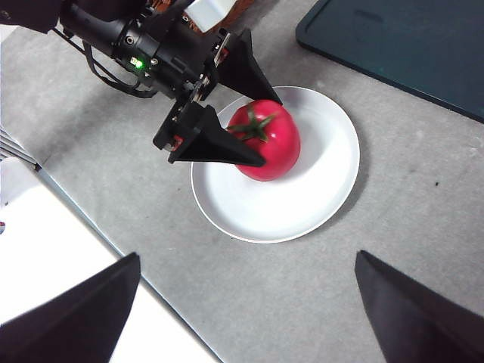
Question: To back off from the plate at (281, 209), should the gripper slide right or left?
Answer: Left.

Question: Which side of the tomato at (262, 124) are the jaws on in the picture, left or right?
Answer: Left.

Question: If someone slid the tomato at (262, 124) over to the plate at (281, 209), would it travel up or down in the frame?
Answer: Down.

